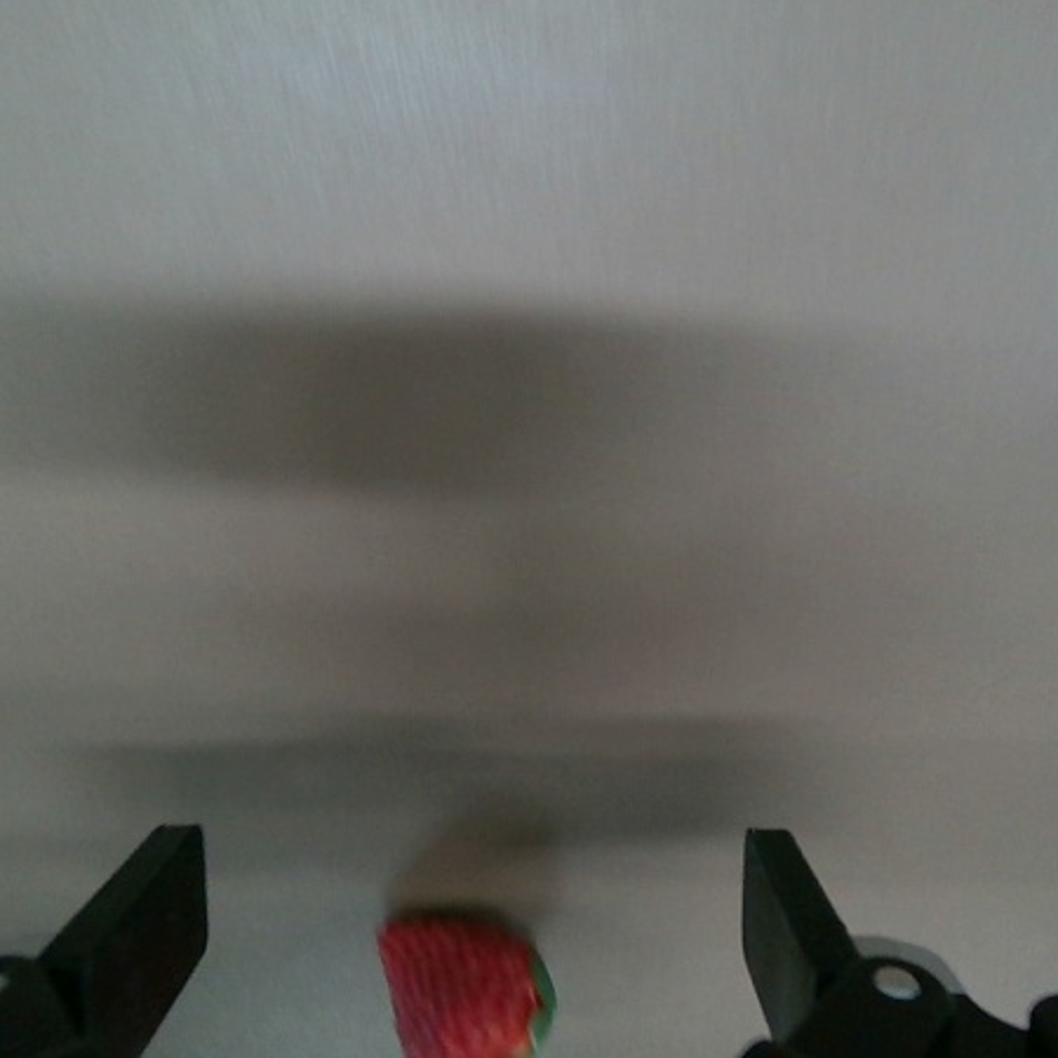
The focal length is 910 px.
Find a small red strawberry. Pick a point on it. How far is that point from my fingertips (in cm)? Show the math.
Where the fingertips would meet: pixel (476, 848), depth ≈ 16.4 cm
Small red strawberry: pixel (471, 993), depth ≈ 17.7 cm
Ahead = object depth - fingertip depth = 17.7 - 16.4 = 1.3 cm
Right of the fingertips ≈ -0.2 cm
Down from the fingertips ≈ 3.4 cm
Distance = sqrt(ahead^2 + right^2 + down^2) = sqrt(1.3^2 + (-0.2)^2 + 3.4^2) = 3.6 cm
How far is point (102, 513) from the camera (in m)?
0.160
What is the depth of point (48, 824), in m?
0.176
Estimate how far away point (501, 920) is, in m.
0.194
